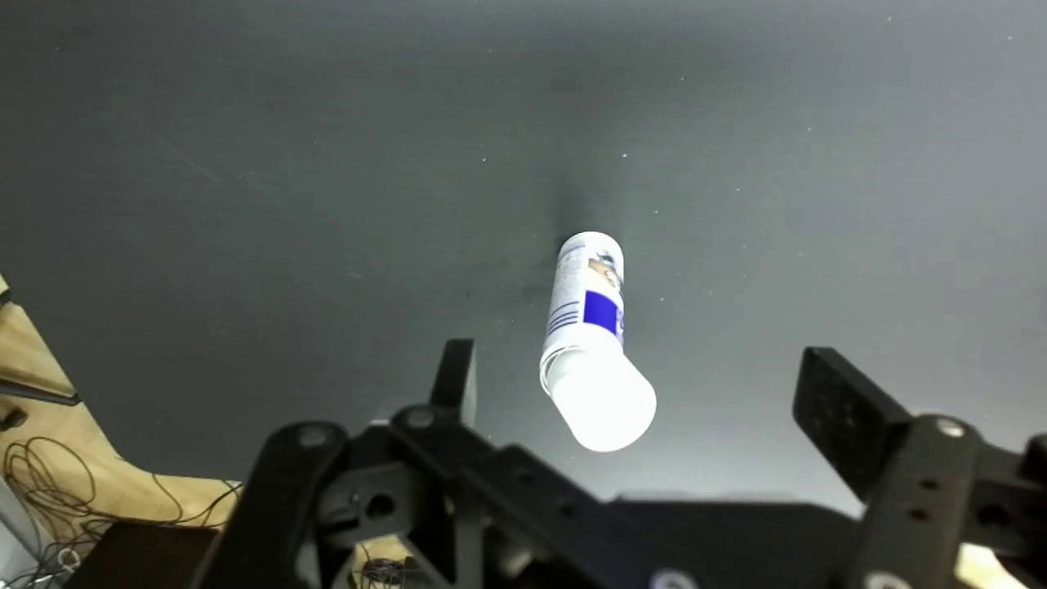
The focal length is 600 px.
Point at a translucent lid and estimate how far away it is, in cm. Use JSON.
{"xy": [601, 391], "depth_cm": 38.9}
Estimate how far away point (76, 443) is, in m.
2.190
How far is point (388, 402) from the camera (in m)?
0.725
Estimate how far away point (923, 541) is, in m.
0.079
